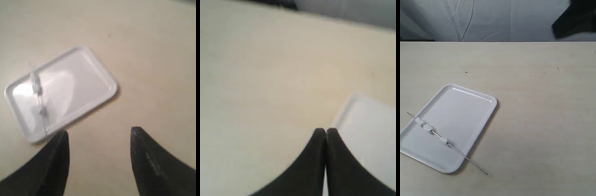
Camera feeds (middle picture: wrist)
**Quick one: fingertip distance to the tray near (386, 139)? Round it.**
33 cm

